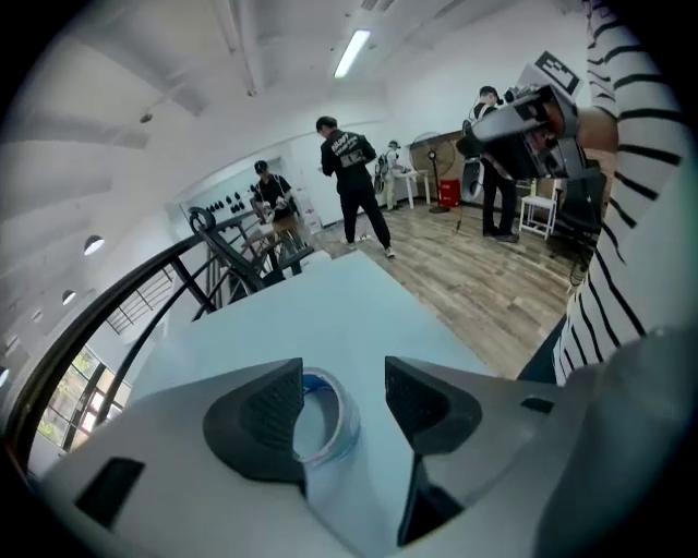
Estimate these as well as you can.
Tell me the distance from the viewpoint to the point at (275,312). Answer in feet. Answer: 1 foot
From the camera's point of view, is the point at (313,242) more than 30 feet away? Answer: no
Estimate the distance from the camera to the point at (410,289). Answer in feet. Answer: 5 feet
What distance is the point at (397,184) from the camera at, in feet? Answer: 13 feet
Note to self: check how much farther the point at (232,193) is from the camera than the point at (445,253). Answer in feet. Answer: 9 feet
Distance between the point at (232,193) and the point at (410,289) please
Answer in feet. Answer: 20 feet
